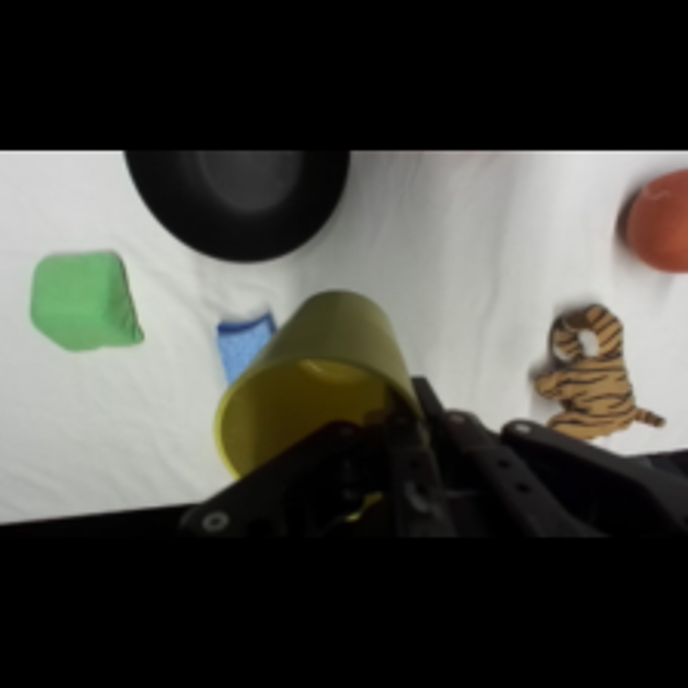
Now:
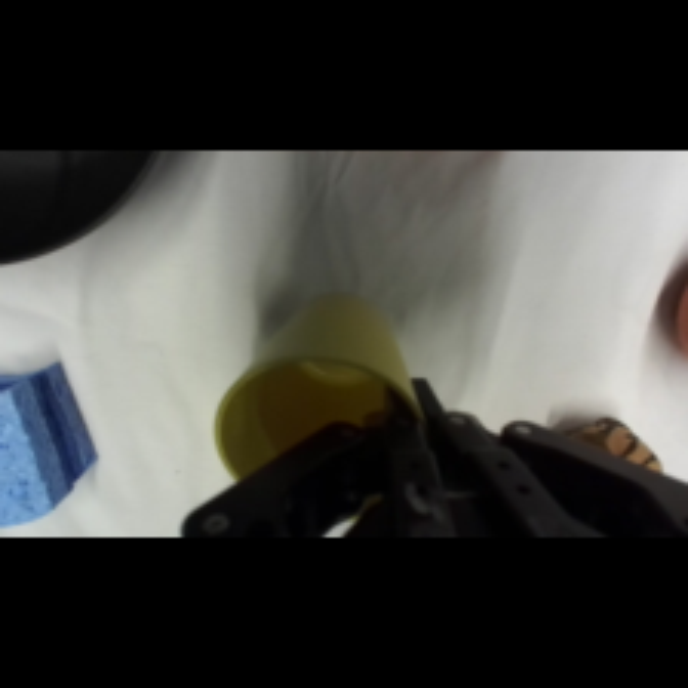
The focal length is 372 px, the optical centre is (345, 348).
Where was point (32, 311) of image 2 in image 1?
[257, 287]
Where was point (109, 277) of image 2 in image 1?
[293, 263]
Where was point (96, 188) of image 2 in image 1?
[294, 219]
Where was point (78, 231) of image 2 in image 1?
[308, 241]
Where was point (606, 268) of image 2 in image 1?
[574, 213]
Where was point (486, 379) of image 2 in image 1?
[507, 292]
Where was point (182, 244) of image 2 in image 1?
[329, 239]
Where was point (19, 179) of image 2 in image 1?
[253, 220]
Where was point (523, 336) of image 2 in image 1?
[527, 262]
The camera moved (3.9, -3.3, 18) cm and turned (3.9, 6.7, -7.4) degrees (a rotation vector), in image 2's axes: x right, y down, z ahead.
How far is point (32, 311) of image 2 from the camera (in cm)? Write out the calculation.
Same point in image 1: (257, 287)
Lens distortion: small
With the camera's turn undone = (257, 287) rotated by (-3.9, -6.7, 7.4) degrees = (218, 297)
Parallax in x = 218 - 32 = 186 px
Pixels from centre = 218 - 345 = -127 px
Depth = (focal length × move right - pixels from centre × move ahead) / parallax = (372 × 3.9 - (-127) × 18) / 186 = (1450.8 - (-2286)) / 186 = 3736.8 / 186 = 20.1 cm
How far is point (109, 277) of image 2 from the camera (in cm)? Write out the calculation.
Same point in image 1: (293, 263)
Lens distortion: small
With the camera's turn undone = (293, 263) rotated by (-3.9, -6.7, 7.4) degrees = (259, 279)
Parallax in x = 259 - 109 = 150 px
Pixels from centre = 259 - 345 = -86 px
Depth = (focal length × move right - pixels from centre × move ahead) / parallax = (372 × 3.9 - (-86) × 18) / 150 = (1450.8 - (-1548)) / 150 = 2998.8 / 150 = 20.0 cm
